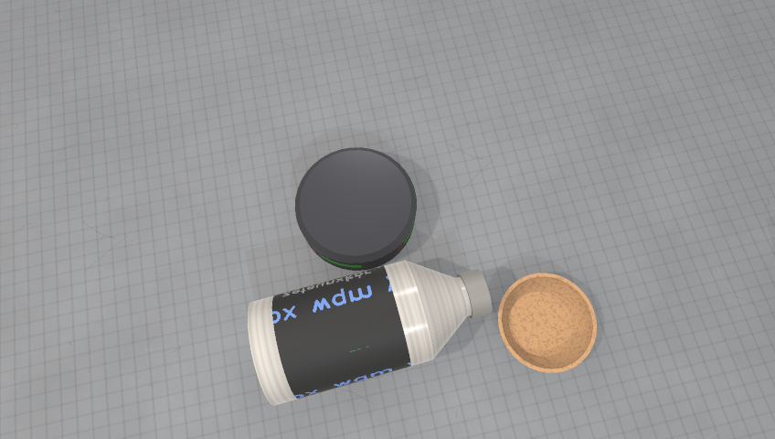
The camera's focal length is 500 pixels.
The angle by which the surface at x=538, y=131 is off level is 0 degrees.
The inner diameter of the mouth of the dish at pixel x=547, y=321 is 0.061 m.
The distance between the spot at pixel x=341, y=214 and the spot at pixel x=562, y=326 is 0.174 m.
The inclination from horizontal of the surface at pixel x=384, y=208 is 0 degrees.
